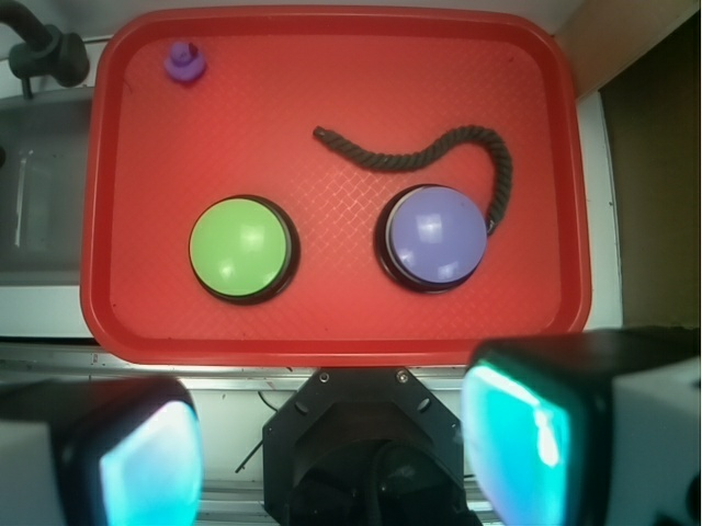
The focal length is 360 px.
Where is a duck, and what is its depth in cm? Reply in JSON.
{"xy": [183, 63], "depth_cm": 28.3}
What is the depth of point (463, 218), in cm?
25.8
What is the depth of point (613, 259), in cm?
30.4
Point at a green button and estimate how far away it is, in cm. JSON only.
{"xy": [240, 248], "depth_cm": 25.6}
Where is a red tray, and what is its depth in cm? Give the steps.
Position in the image: (330, 328)
Edges: (88, 186), (582, 186)
Apparent size = 582 - 88 = 494 px
Physical size ≈ 40.5 cm
Distance = focal length · physical size / apparent size = 360 · 40.5 / 494 = 29.5 cm
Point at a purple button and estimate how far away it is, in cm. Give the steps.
Position in the image: (436, 236)
Edges: (389, 213), (480, 259)
Apparent size = √((480 - 389)² + (259 - 213)²) = 102 px
Physical size ≈ 7.4 cm
Distance = focal length · physical size / apparent size = 360 · 7.4 / 102 = 26.1 cm
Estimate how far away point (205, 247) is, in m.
0.258
